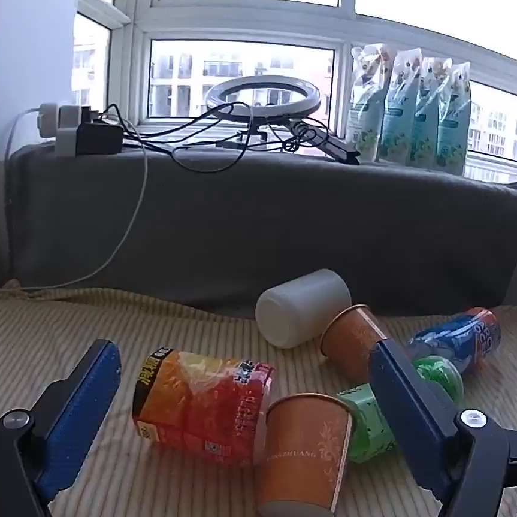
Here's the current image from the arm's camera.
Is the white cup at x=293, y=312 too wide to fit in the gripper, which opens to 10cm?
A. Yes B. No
B
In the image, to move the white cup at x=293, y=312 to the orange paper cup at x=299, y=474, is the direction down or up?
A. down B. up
A
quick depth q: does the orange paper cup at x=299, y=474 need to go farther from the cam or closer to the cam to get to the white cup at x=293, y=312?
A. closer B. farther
B
